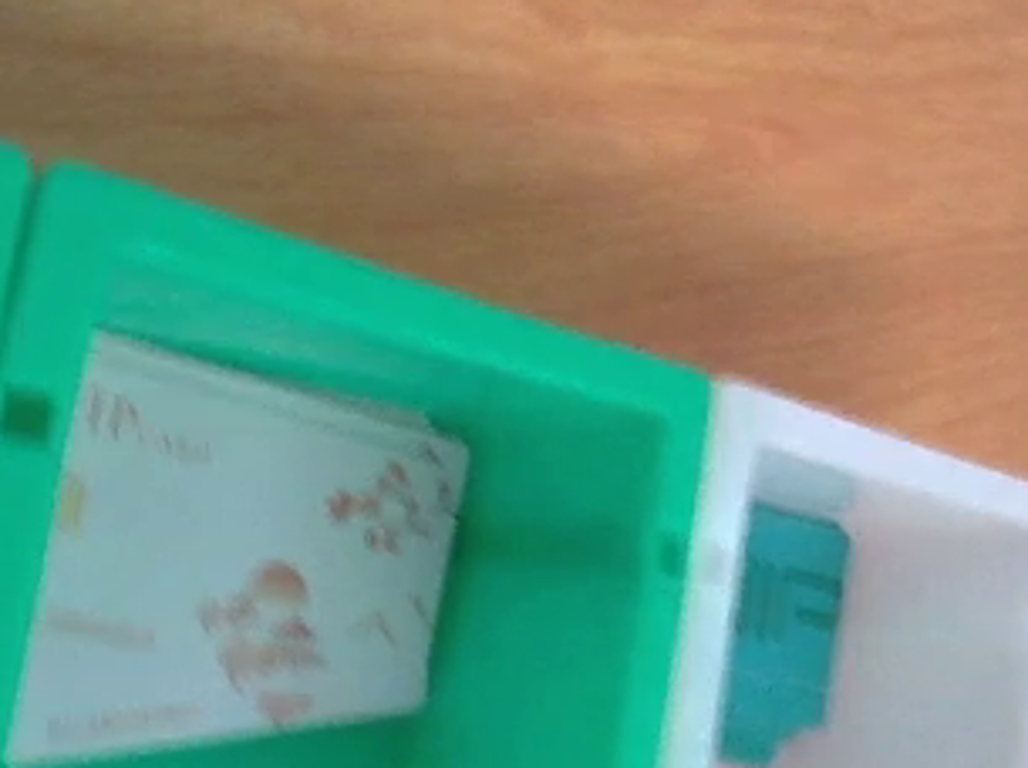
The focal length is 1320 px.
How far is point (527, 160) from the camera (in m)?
0.32
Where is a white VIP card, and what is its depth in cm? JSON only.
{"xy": [257, 530], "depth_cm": 25.8}
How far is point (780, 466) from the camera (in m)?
0.26
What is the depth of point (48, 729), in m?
0.23
